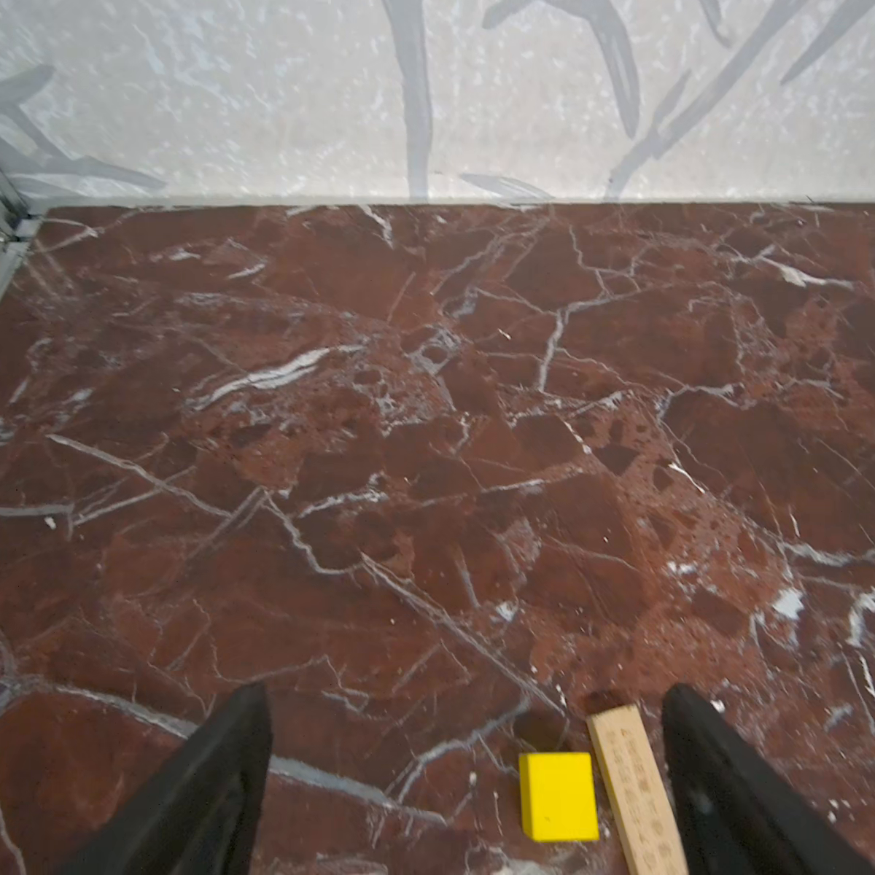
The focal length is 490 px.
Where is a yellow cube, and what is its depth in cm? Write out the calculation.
Pixel: (558, 788)
Endpoints: (521, 799), (594, 795)
Apparent size = sqrt((594 - 521)^2 + (799 - 795)^2) = 73 px
Real size: about 3.3 cm
Depth = focal length * real size / apparent size = 490 * 3.3 / 73 = 22.2 cm
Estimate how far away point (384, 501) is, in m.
0.320
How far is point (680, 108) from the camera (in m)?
0.462
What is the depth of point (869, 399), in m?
0.384
